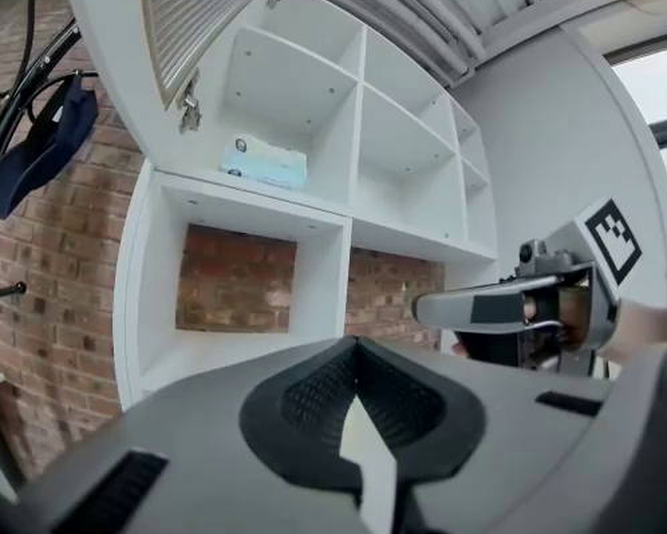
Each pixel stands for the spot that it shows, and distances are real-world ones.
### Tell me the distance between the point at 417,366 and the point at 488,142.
Approximately 147.3 centimetres

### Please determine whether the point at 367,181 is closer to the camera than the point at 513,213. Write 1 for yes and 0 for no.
1

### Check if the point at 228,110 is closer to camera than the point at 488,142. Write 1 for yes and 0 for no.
1

